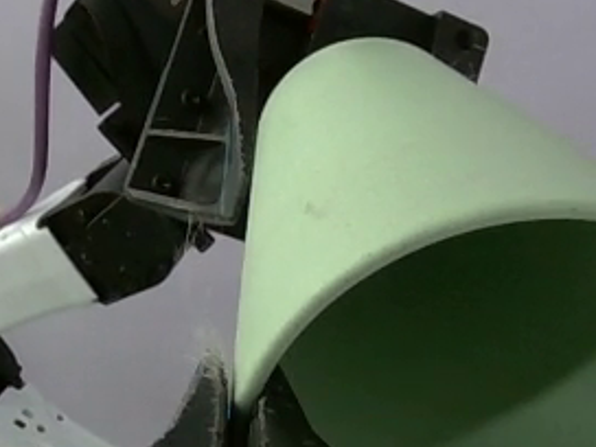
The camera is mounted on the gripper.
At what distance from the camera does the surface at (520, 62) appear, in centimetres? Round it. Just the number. 79
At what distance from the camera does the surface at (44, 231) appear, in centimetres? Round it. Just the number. 44
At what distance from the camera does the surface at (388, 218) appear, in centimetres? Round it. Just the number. 12
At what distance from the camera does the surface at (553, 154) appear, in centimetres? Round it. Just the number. 14
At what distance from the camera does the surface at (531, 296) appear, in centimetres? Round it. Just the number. 20
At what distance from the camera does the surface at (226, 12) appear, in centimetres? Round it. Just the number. 27
